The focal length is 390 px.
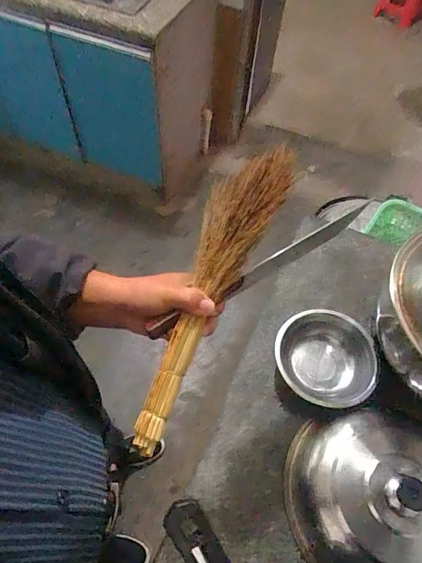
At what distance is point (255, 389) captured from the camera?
2.262 feet

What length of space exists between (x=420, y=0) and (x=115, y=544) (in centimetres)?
287.5

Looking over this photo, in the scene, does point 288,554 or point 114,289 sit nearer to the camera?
point 114,289

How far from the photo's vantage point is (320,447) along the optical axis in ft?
2.093

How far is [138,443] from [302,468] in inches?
14.66

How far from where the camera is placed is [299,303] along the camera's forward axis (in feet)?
2.623

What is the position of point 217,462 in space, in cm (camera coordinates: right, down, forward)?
(1.1, 30.2, 62.1)

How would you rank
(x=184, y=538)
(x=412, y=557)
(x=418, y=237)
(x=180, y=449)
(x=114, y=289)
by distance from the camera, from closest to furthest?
(x=184, y=538) → (x=114, y=289) → (x=412, y=557) → (x=418, y=237) → (x=180, y=449)

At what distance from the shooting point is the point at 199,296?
392 millimetres

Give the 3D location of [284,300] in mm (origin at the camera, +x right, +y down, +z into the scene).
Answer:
(150, 43, 798)

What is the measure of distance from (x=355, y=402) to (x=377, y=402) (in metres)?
0.033

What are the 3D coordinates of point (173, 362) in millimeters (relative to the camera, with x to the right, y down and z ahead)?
(-38, 83, 381)

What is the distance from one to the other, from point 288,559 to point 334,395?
265mm

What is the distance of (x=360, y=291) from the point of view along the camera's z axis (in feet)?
2.675

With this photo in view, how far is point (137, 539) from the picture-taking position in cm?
108.6

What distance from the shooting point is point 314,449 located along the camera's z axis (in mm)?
638

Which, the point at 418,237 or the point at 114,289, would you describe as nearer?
the point at 114,289

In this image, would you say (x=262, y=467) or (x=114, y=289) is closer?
(x=114, y=289)

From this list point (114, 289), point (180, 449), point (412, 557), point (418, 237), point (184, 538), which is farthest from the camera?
point (180, 449)

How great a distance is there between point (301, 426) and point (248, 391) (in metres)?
0.107

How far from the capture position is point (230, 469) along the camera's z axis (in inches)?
24.29

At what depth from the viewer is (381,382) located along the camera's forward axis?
647 millimetres

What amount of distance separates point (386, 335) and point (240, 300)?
0.878 meters
